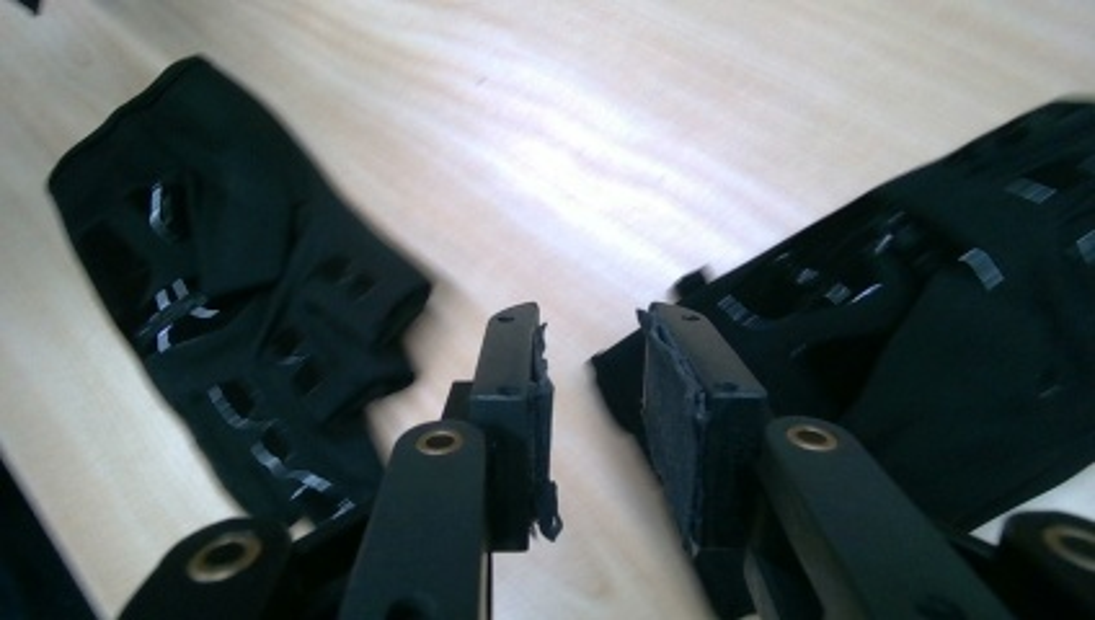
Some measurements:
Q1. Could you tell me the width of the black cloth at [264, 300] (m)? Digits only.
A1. 0.092

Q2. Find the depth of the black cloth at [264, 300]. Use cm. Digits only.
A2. 20.0

